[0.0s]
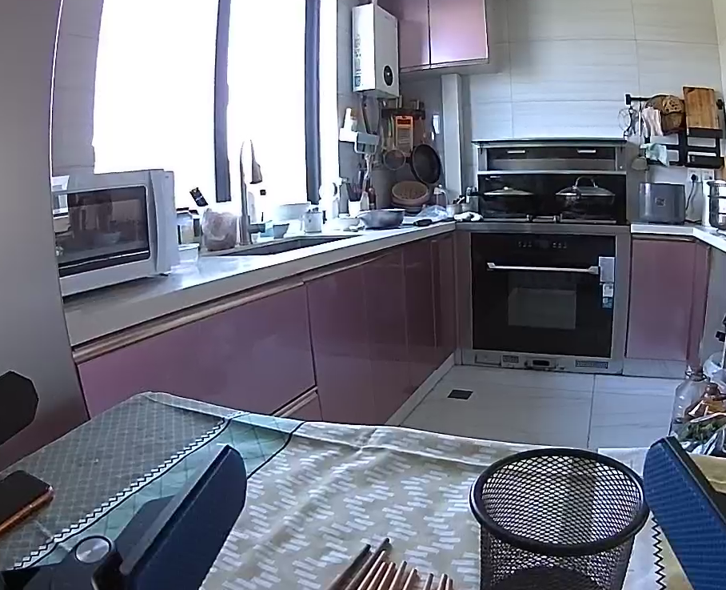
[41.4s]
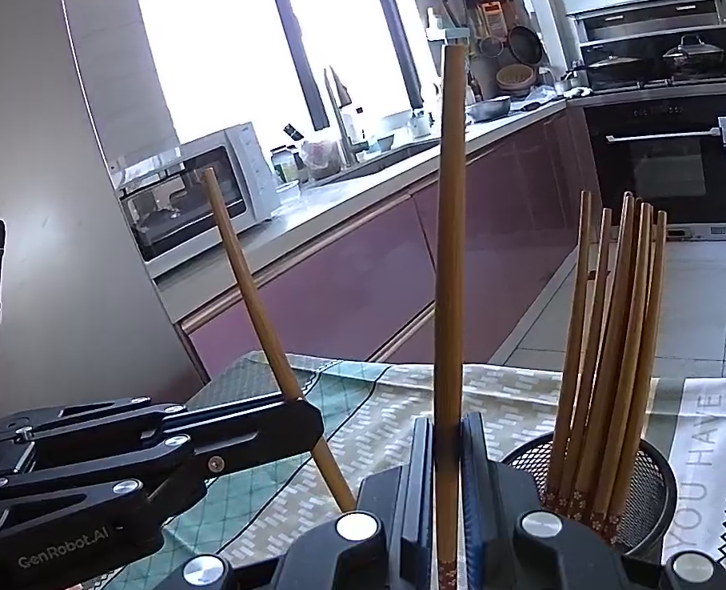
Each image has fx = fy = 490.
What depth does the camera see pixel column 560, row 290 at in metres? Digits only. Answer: 2.06
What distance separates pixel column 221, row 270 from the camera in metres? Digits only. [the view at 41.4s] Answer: 0.90
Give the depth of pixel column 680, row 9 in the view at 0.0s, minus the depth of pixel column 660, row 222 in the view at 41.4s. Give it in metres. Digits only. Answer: 1.94
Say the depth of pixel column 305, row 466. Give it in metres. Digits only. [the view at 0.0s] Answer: 0.43
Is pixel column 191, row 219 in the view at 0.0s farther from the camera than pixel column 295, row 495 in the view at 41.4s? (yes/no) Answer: yes
